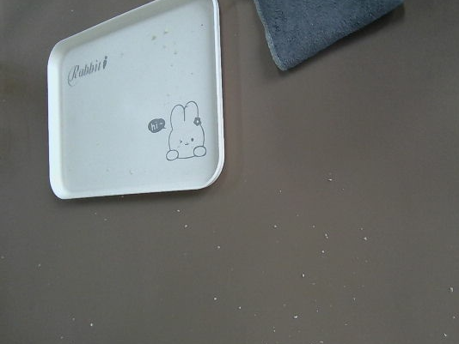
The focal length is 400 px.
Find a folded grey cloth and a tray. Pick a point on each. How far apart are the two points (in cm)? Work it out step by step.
Folded grey cloth: at (327, 18), depth ≈ 35.2 cm
Tray: at (130, 111), depth ≈ 49.5 cm
Offset in the image plane ≈ 23.4 cm
Depth offset = 49.5 − 35.2 = 14.3 cm
Straight-line distance = √(offset in the image plane² + depth offset²) = √(23.4² + 14.3²) = 27.4 cm
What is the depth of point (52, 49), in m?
0.565
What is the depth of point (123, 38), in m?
0.505
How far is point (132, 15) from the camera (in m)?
0.489
